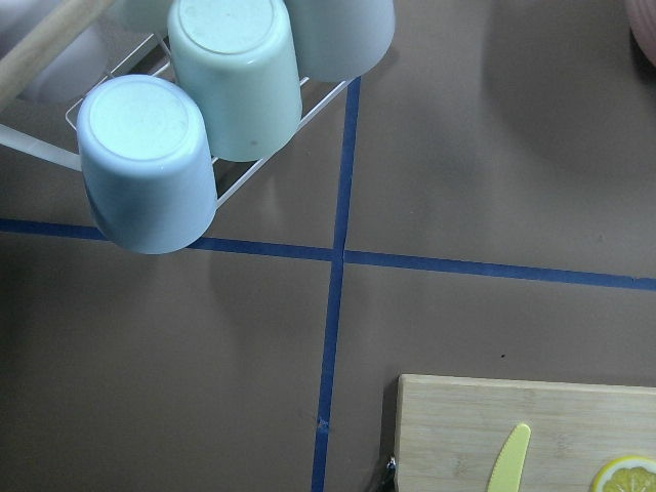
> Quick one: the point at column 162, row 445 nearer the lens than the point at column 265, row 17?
no
